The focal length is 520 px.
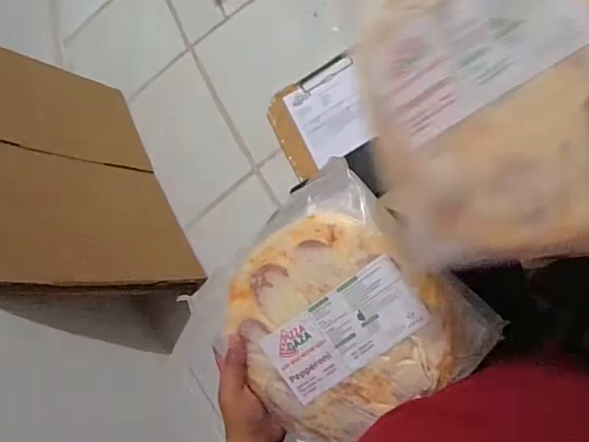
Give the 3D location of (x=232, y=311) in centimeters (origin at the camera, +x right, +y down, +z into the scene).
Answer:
(-6.2, 8.3, 48.2)

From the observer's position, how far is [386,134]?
344 millimetres

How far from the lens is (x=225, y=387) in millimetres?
467

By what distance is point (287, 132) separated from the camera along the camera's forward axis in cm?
79.5

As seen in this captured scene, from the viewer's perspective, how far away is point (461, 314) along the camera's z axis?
1.394 feet

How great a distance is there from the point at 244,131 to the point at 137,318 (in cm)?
34.0

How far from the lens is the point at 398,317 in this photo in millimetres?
428

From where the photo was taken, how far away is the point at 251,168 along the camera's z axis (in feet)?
2.69

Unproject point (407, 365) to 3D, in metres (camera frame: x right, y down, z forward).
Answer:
(0.090, 0.126, 0.429)

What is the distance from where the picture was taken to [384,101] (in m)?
0.34

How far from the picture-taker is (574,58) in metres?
0.23

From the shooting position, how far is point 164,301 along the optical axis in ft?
2.52

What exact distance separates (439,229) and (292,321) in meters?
0.18

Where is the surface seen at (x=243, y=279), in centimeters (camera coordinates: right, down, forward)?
(-4.9, 5.3, 47.6)
